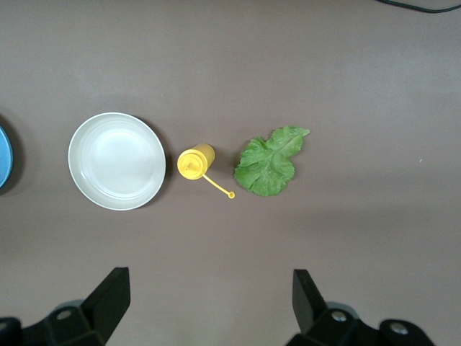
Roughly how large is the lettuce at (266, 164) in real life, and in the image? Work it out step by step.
Physical size ≈ 14.4 cm
Opposite edges: (256, 194), (280, 127)
Size in the image = √((280 − 256)² + (194 − 127)²) = 71 px
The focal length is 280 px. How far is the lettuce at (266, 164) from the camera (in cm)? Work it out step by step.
Distance = focal length × physical size / size in the image = 280 × 14.4 / 71 = 56.8 cm
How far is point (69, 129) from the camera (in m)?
0.572
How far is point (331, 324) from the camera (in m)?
0.100
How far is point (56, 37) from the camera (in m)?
0.538
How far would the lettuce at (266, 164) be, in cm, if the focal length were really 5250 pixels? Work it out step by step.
Distance = focal length × physical size / size in the image = 5250 × 14.4 / 71 = 1064.8 cm
